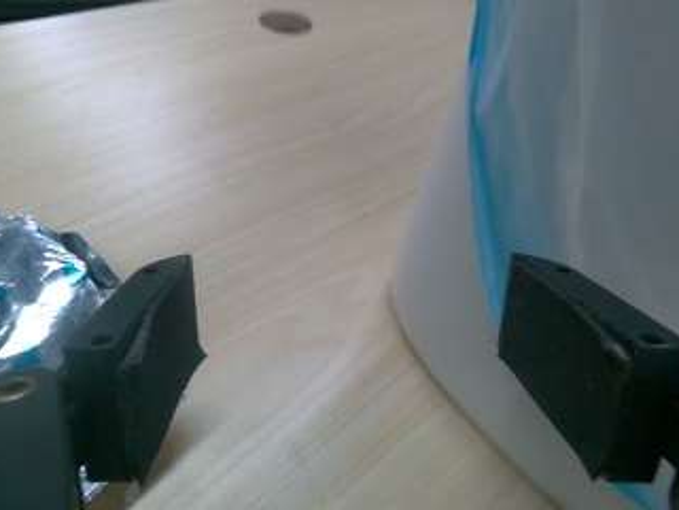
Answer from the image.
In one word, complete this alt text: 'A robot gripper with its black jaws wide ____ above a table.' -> Open
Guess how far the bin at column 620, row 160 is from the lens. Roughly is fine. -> About 4 inches
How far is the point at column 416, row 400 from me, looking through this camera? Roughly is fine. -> About 8 inches
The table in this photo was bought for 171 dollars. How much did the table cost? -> 171 dollars
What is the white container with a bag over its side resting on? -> It is resting on a light wood-grain table.
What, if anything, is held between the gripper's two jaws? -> Nothing is held between the jaws; they are open.
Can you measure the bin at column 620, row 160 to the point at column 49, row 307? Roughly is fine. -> About 8 inches
